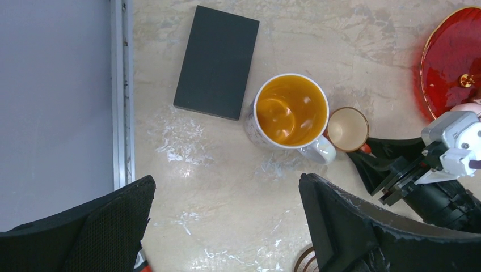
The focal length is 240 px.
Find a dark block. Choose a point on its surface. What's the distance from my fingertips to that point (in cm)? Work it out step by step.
Where the fingertips would meet: pixel (231, 179), depth ≈ 14.8 cm
Dark block: pixel (216, 65), depth ≈ 36.6 cm
Ahead = object depth − fingertip depth = 36.6 − 14.8 = 21.8 cm
Right of the fingertips ≈ -3.4 cm
Down from the fingertips ≈ -13.5 cm
Distance = √(ahead² + right² + down²) = √(21.8² + (-3.4)² + (-13.5)²) = 25.9 cm
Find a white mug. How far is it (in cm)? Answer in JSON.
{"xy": [287, 117], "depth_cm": 38.7}
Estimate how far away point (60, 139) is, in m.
0.286
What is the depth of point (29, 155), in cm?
24.1
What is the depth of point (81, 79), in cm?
32.9
